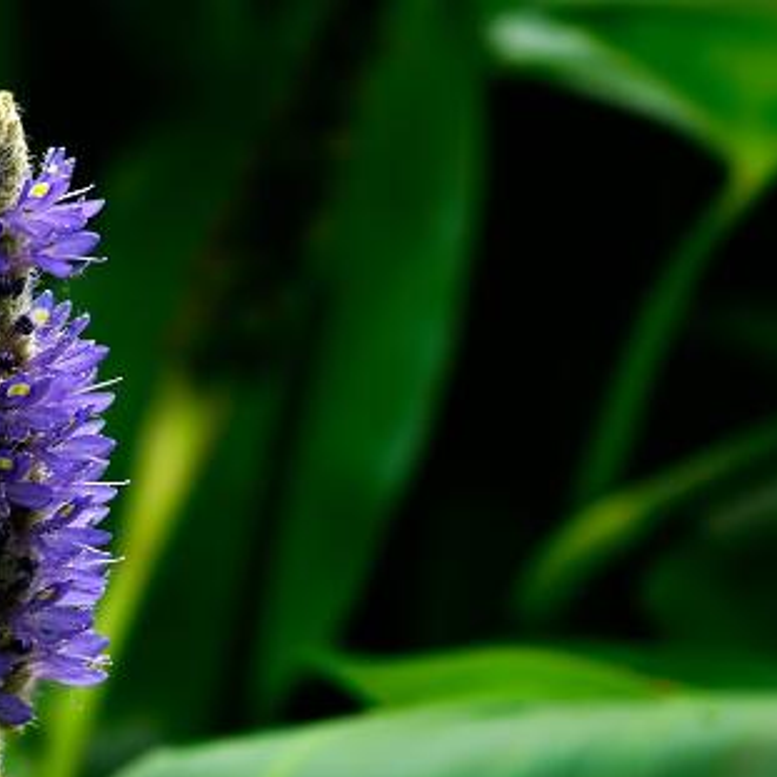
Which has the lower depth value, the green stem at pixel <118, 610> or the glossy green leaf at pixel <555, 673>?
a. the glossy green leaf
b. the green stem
a
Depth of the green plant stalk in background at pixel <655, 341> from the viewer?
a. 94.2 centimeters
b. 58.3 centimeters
b
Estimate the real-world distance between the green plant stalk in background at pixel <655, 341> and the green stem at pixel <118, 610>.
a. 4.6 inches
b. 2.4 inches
a
